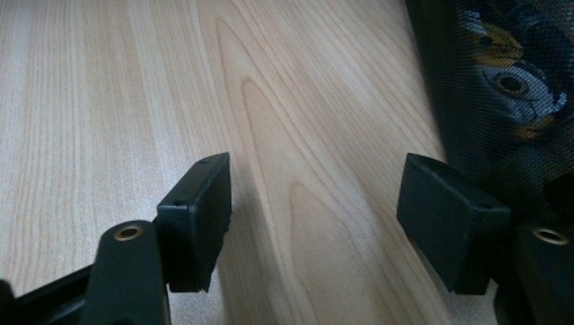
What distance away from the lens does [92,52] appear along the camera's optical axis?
152 mm

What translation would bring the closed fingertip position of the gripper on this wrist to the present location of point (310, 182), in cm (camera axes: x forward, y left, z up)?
(0.1, 0.0, -0.1)

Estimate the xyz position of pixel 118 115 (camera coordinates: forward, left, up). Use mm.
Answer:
(132, 76, 21)

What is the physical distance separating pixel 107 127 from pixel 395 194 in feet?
0.408

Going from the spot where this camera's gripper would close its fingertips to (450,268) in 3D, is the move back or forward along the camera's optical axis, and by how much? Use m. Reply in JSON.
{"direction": "back", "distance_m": 0.041}

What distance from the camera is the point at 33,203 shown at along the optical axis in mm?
113

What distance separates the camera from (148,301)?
0.048m

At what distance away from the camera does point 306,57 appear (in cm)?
14.7

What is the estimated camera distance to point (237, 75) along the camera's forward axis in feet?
0.466

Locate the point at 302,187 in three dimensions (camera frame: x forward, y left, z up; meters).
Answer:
(0.113, -0.006, -0.010)

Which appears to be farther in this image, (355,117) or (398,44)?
(398,44)

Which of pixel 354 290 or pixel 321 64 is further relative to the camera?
pixel 321 64

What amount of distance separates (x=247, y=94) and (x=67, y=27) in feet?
0.379

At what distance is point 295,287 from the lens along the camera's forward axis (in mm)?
96

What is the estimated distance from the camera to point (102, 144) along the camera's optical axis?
12.5 centimetres

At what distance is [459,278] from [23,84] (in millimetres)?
195

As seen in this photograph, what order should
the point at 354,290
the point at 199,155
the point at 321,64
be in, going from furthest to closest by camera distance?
1. the point at 321,64
2. the point at 199,155
3. the point at 354,290

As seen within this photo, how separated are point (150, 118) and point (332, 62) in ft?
0.293

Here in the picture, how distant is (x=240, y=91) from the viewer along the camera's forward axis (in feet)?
0.450

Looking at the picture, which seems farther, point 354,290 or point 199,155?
point 199,155

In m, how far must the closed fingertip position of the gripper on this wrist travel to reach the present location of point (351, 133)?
0.029

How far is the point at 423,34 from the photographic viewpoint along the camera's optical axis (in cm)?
14.2

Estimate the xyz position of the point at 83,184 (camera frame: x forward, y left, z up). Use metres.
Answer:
(0.116, 0.081, -0.009)

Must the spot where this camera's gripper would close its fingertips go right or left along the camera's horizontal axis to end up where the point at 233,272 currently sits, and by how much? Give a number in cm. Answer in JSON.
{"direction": "left", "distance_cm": 2.7}

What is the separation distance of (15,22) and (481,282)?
245 mm

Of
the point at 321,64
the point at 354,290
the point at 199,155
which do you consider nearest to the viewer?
the point at 354,290

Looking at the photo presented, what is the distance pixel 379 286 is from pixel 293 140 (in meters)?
0.063
